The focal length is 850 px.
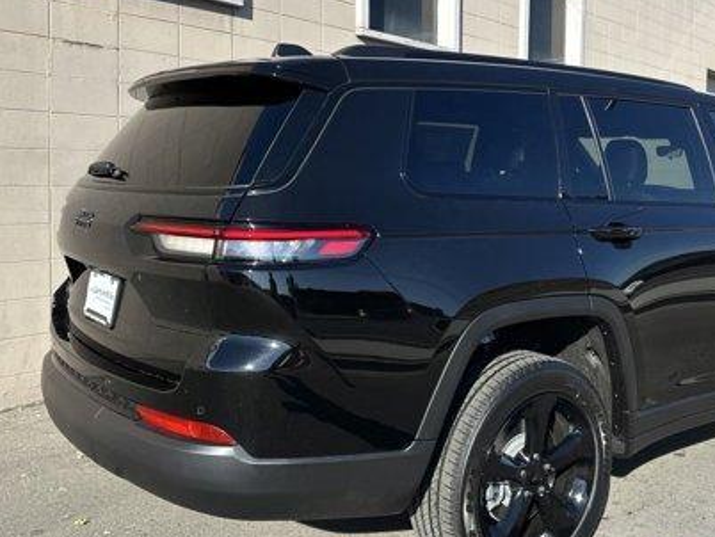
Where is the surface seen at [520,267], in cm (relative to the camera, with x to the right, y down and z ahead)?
(57, 0, 297)

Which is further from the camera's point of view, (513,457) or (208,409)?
(513,457)

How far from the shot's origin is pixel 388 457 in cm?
276

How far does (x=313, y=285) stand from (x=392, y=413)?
501 mm

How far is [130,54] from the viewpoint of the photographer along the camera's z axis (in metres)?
5.72

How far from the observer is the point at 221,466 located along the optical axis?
8.56ft

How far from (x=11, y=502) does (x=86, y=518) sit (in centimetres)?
45

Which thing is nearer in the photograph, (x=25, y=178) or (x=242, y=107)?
(x=242, y=107)

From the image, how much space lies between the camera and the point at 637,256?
132 inches

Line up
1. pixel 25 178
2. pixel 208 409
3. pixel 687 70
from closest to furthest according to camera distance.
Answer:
pixel 208 409, pixel 25 178, pixel 687 70

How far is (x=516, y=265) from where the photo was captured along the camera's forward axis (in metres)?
2.96

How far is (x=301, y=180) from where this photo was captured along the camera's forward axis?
8.60ft

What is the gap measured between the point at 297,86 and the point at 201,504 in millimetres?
1335

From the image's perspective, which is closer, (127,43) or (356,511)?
(356,511)

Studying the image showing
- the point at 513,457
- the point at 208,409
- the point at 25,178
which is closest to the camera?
the point at 208,409

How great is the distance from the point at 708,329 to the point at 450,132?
1546 mm

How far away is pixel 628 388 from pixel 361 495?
4.10ft

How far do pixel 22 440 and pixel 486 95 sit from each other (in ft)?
10.9

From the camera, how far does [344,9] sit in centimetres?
702

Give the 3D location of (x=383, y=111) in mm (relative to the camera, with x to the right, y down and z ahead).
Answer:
(87, -530, 2851)

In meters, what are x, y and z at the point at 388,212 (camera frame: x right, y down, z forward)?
(0.10, -0.18, 2.71)

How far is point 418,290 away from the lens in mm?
2714

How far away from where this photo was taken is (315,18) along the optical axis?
6811 millimetres
